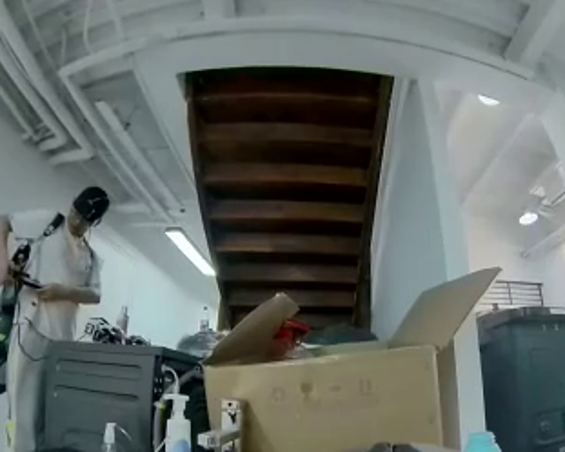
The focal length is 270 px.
Q1. Compute the norm of the vector from the spot at column 409, row 235 to the staircase seen at column 287, row 182. Reply in plain English.
A1. The actual distance between the spot at column 409, row 235 and the staircase seen at column 287, row 182 is close to 3.1 ft.

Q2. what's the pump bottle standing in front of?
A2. the dark grey bin

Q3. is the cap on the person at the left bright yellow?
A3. No, the cap is black.

Q4. I'm wondering how far the spot at column 260, row 385 is from the spot at column 251, row 394. Reply in plain English.
A4. The direct distance between the spot at column 251, row 394 and the spot at column 260, row 385 works out to 0.1 ft.

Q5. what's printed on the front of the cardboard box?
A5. a row of faint symbols

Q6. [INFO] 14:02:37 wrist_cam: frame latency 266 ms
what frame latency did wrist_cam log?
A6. 266 ms

